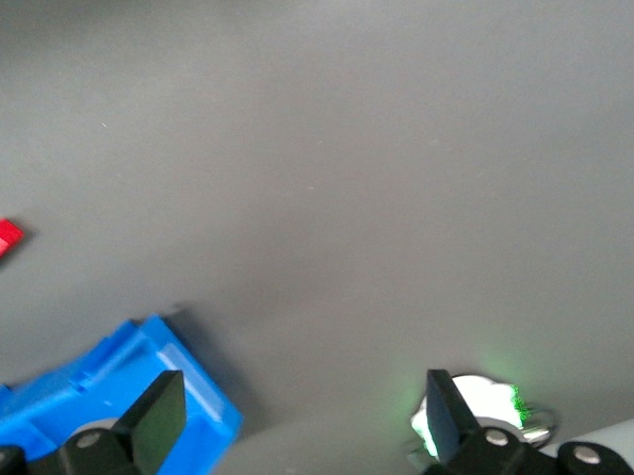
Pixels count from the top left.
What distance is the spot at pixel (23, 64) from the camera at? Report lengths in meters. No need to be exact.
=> 0.53
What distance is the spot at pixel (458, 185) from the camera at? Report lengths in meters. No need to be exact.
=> 0.61
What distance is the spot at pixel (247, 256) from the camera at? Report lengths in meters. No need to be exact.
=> 0.64
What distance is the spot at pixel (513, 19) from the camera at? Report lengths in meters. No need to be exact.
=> 0.53
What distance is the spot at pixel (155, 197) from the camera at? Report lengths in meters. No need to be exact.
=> 0.60
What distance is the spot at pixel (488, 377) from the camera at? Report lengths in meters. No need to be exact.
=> 0.75
